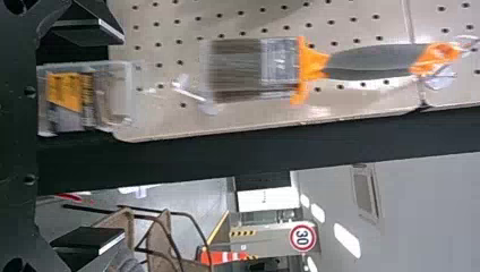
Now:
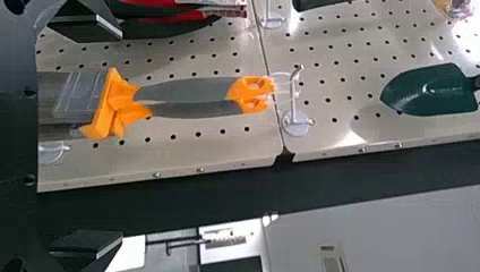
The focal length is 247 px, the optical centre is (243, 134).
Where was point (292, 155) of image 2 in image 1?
[428, 107]
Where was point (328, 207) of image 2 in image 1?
[452, 154]
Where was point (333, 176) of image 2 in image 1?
[460, 126]
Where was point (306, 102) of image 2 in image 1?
hidden
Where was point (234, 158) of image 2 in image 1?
[375, 110]
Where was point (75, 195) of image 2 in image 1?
[231, 138]
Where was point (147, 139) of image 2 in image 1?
hidden
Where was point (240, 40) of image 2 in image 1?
out of view
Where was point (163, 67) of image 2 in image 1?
[299, 14]
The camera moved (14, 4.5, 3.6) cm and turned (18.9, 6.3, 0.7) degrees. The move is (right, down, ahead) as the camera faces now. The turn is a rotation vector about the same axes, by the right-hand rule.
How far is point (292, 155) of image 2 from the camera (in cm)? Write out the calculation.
Match in image 1: (428, 107)
Lens distortion: small
Without the rotation = (428, 107) rotated by (-18.9, -6.3, -0.7) degrees = (391, 187)
Parallax in x = 391 − 292 = 99 px
Pixels from centre = 391 − 243 = 148 px
Depth = (focal length × move right − pixels from centre × move ahead) / parallax = (247 × 14 − 148 × 3.6) / 99 = (3458 − 532.8) / 99 = 2925.2 / 99 = 29.5 cm
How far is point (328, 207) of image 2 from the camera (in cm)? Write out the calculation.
Match in image 1: (452, 154)
Lens distortion: small
Without the rotation = (452, 154) rotated by (-18.9, -6.3, -0.7) degrees = (424, 233)
Parallax in x = 424 − 328 = 96 px
Pixels from centre = 424 − 243 = 181 px
Depth = (focal length × move right − pixels from centre × move ahead) / parallax = (247 × 14 − 181 × 3.6) / 96 = (3458 − 651.6) / 96 = 2806.4 / 96 = 29.2 cm
